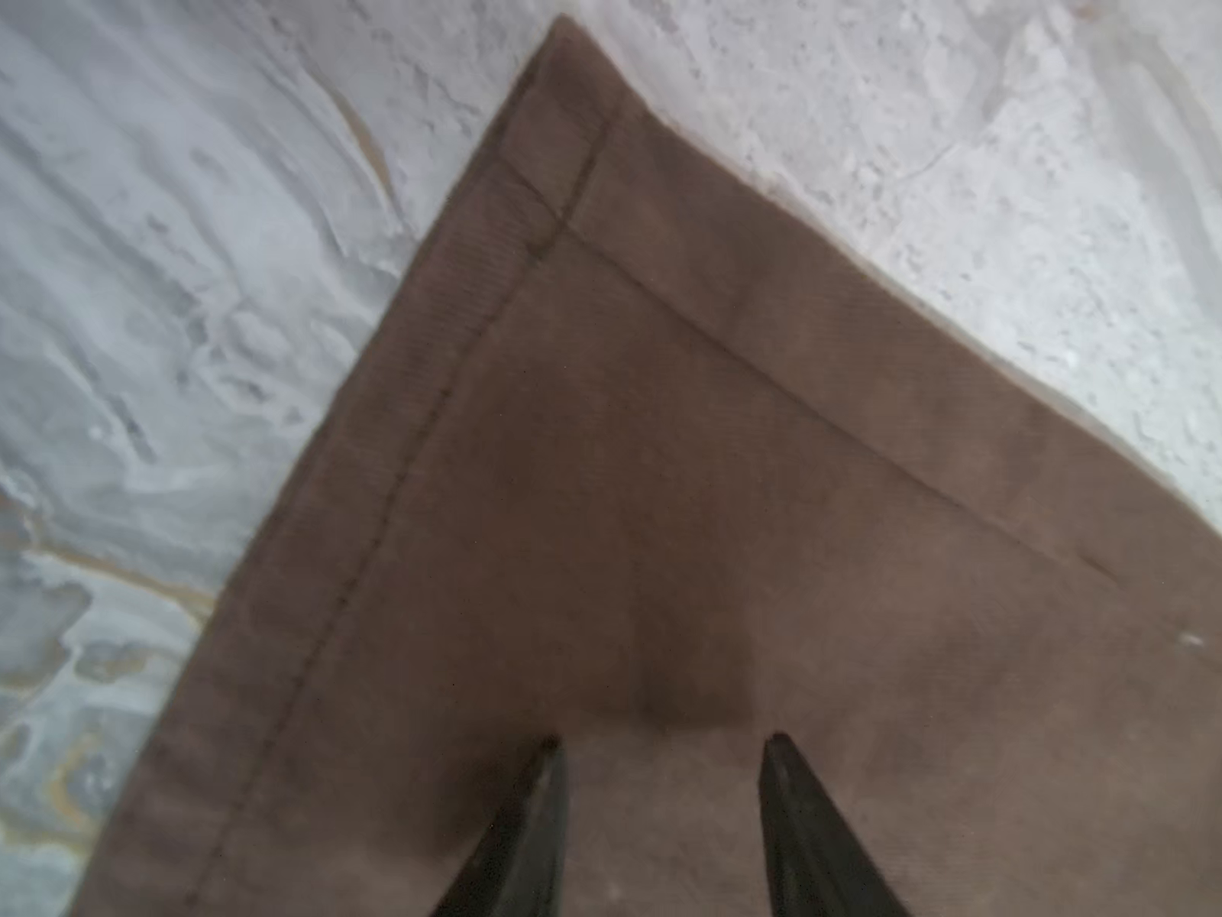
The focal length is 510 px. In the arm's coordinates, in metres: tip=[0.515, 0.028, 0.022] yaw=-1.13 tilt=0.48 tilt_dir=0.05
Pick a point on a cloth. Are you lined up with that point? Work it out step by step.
Cloth: at (674, 507)
Where the gripper would land: (649, 747)
Error right in the image ≈ 0.004 m
Error up in the image ≈ 0.044 m
Image right, in the arm's axes = (cos(yaw), sin(yaw)) = (cos(-1.13), sin(-1.13)) = (0.427, -0.904)
Image up, in the arm's axes = (-sin(yaw), cos(yaw)) = (0.904, 0.427)
Move = error right * image right + error up * image up = 0.004 * (0.427, -0.904) + 0.044 * (0.904, 0.427) = (0.041, 0.015) m
Target = tip + move = (0.515, 0.028) + (0.041, 0.015) = (0.556, 0.043) m
Distance to move = sqrt(0.041^2 + 0.015^2) = 0.044 m
Lined up (within 0.02 m)? 0.044 >= 0.02, so no
